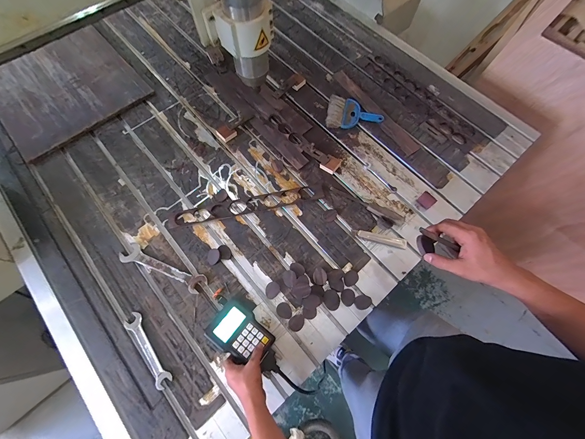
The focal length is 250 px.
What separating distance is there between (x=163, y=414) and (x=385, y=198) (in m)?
0.788

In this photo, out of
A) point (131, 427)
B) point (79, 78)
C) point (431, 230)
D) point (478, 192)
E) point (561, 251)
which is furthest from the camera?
point (561, 251)

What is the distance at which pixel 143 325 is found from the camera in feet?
2.053

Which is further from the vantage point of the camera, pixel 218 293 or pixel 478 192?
pixel 478 192

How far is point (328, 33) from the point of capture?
1014mm

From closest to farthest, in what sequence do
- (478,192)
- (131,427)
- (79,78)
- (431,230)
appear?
1. (431,230)
2. (131,427)
3. (478,192)
4. (79,78)

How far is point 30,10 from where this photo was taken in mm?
516

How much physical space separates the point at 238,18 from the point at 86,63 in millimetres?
715

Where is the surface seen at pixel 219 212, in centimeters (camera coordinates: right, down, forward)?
(-21.7, -2.0, 73.8)

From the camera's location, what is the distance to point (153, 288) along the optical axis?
662 millimetres

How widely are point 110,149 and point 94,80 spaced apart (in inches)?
12.02

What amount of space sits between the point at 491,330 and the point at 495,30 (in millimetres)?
1526

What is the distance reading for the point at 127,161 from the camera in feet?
2.610

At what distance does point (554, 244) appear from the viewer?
1183mm

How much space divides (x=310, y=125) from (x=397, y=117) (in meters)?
0.305

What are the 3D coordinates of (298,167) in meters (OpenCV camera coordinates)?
(0.019, -0.163, 0.786)

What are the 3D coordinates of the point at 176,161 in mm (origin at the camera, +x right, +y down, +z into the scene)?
(-373, -188, 803)

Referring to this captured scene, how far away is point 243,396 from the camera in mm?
476

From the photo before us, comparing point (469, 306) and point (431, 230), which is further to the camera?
point (469, 306)

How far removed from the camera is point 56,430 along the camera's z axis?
1.177 meters

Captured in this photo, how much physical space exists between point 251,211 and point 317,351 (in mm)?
415

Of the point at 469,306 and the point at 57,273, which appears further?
the point at 469,306

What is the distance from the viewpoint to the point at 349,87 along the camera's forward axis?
90.0 cm
